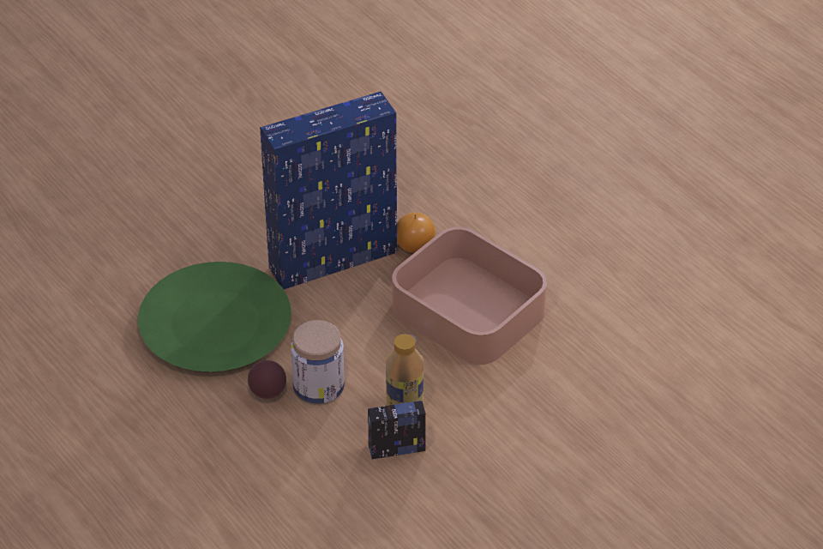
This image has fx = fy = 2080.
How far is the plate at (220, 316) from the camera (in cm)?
314.0
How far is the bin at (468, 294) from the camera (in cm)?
320.9
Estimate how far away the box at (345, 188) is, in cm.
326.2
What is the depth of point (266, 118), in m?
3.492
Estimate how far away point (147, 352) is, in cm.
311.0
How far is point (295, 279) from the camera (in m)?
3.201
